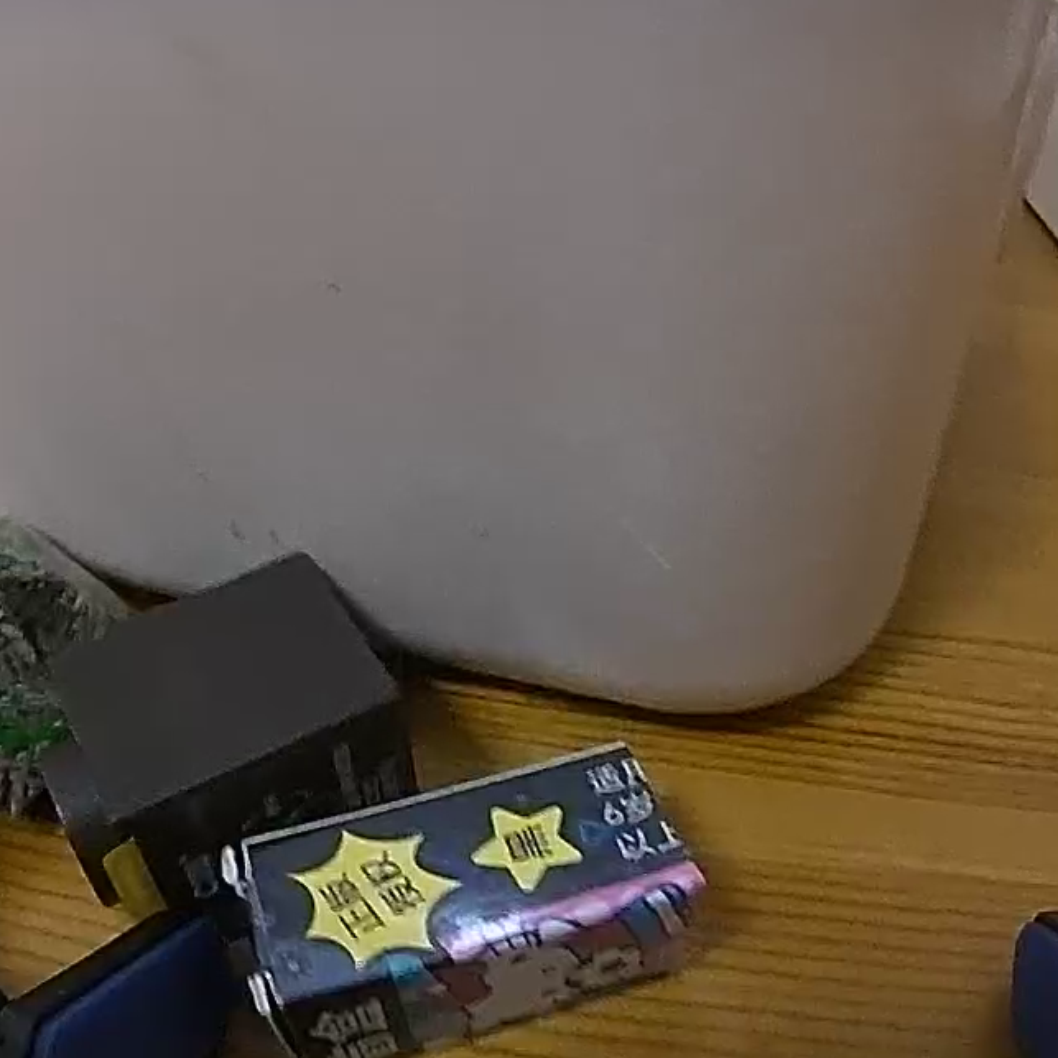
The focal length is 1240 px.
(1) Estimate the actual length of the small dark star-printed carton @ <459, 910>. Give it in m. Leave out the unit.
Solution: 0.050
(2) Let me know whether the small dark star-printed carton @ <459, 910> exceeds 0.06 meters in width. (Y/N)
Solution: N
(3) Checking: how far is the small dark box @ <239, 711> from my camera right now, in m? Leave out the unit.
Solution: 0.142
